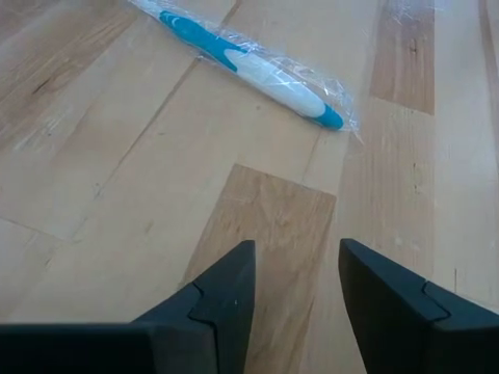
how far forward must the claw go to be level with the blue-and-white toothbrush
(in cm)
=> about 8.5 cm
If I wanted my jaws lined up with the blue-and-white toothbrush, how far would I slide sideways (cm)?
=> 1.7 cm left
